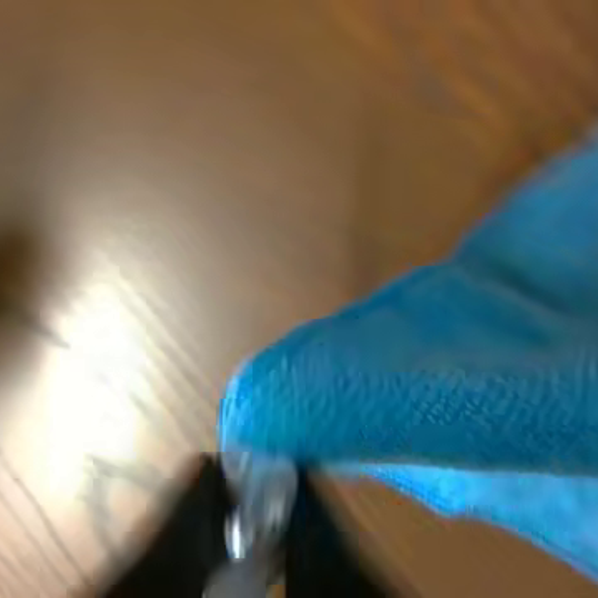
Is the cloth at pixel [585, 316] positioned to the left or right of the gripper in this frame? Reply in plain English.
With respect to the fingers, the cloth at pixel [585, 316] is located on the right.

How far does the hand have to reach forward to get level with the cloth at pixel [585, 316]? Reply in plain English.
The along-axis distance from the fingertips to the cloth at pixel [585, 316] works out to 0.109 meters.

